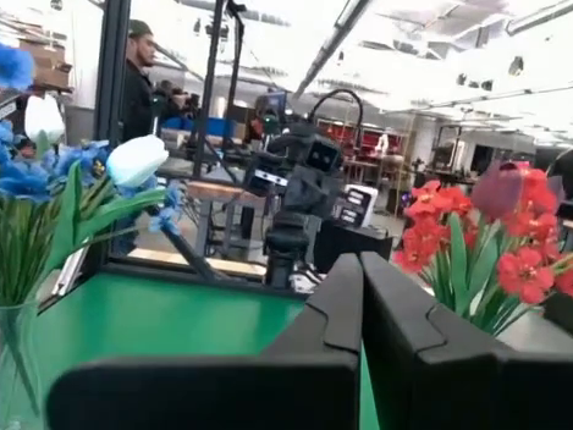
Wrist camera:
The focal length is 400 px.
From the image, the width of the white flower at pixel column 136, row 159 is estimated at 3.0 centimetres.
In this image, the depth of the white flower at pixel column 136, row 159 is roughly 30.1 centimetres.
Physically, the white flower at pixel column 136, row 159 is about 4.7 centimetres in length.
